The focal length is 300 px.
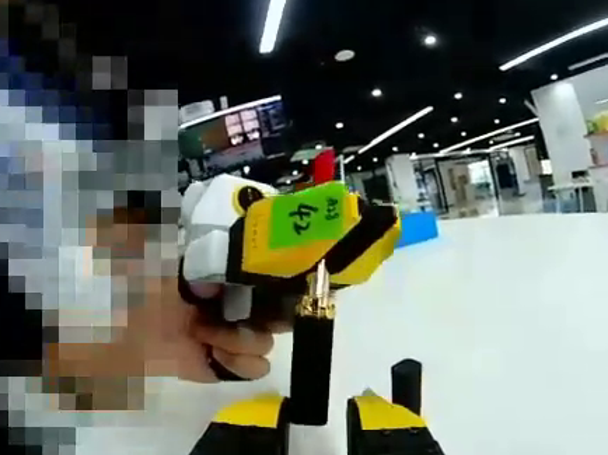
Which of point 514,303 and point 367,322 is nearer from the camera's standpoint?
point 514,303

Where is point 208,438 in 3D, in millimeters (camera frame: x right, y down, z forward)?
(-30, 61, 68)

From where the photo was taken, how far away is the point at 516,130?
4.607 m

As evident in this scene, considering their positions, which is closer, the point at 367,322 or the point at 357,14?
the point at 367,322

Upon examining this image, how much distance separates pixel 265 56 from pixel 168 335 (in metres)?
3.743

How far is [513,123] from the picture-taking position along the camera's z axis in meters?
4.605

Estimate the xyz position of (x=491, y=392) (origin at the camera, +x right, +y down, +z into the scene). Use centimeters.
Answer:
(13.0, 11.3, 15.1)

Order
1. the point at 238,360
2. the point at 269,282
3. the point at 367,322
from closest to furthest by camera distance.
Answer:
the point at 269,282 < the point at 238,360 < the point at 367,322

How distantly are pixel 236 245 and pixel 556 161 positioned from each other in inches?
231.39

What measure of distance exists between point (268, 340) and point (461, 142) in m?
5.951

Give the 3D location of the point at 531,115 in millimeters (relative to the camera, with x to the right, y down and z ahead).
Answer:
(4499, -2429, 4351)

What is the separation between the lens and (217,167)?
5.702ft

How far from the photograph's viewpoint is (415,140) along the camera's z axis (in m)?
5.199

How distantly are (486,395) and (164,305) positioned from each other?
0.766ft

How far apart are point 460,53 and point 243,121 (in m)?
3.559

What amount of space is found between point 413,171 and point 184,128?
462.5 centimetres

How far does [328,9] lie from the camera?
2503 millimetres

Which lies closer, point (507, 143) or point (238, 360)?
point (238, 360)

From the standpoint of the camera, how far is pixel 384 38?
3.051 m

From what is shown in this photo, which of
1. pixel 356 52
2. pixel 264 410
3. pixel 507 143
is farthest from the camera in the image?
pixel 507 143

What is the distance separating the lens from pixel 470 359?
0.203 metres

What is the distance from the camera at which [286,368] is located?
0.911ft

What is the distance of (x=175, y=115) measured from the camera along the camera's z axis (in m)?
2.410
